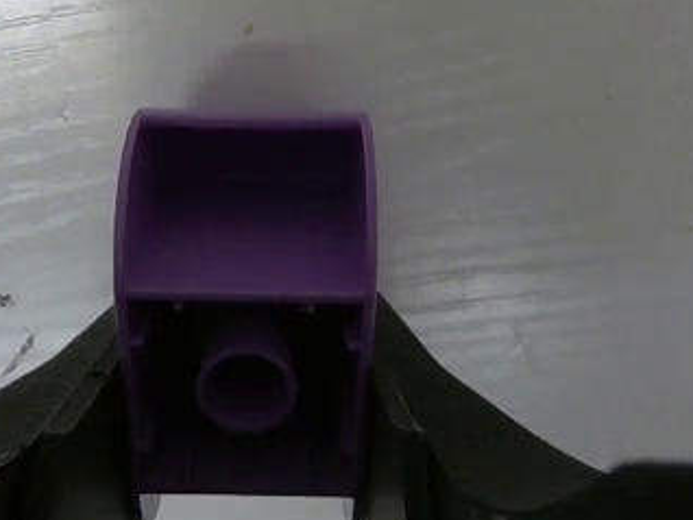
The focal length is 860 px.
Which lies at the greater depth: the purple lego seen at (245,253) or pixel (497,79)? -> Pixel (497,79).
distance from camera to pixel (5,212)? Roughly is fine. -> 139 millimetres.
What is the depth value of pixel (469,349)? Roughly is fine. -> 158 millimetres.
